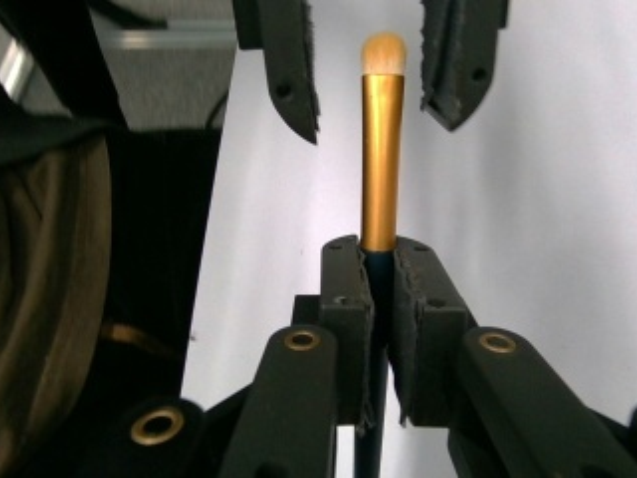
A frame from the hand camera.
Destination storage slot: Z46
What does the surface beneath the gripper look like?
It is a plain, smooth white surface.
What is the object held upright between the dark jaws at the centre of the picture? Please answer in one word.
Brush
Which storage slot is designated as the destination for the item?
Slot Z46
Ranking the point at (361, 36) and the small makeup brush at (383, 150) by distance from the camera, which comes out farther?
The point at (361, 36)
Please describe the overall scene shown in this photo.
Dark gripper jaws hold a brush with pale bristles, a gold-coloured collar and a dark handle above a plain white surface. Two more dark, pointed jaws extend from the top edge on either side of the bristles. Brownish fabric and dark shapes are visible along the left side, with a grey floor behind them.
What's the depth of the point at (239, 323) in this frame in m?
~0.181 m
